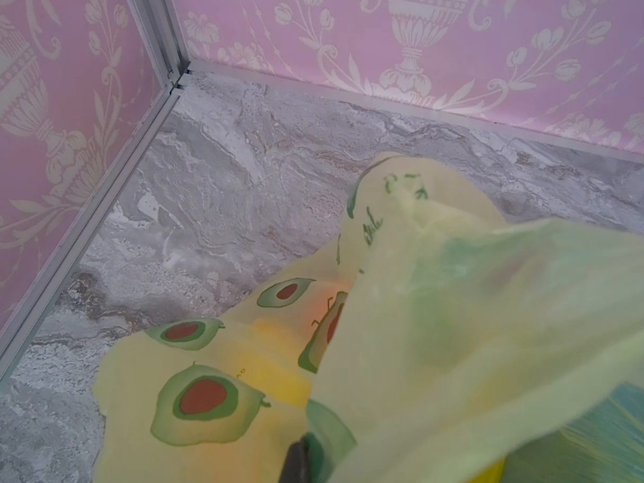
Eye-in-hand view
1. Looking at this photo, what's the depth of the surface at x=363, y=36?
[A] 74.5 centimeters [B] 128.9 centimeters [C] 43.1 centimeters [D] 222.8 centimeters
[C]
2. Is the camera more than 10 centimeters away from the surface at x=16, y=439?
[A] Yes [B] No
[A]
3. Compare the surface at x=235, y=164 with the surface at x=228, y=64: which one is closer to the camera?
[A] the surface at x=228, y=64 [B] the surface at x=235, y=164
[B]
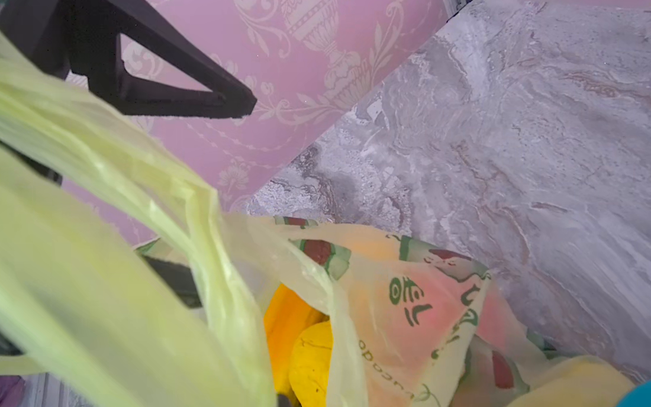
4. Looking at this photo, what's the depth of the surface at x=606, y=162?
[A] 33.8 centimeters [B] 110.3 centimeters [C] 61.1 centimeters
[A]
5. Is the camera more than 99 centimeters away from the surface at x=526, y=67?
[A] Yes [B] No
[B]
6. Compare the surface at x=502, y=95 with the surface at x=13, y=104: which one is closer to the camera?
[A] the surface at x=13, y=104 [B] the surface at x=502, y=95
[A]
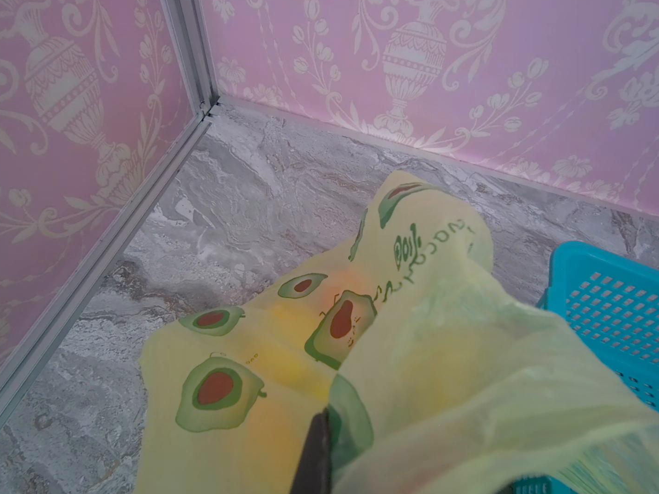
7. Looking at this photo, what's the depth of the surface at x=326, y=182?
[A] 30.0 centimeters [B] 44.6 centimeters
[B]
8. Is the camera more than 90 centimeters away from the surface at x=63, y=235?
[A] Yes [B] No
[B]
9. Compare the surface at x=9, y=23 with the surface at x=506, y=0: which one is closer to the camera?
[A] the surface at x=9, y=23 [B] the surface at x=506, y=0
[A]
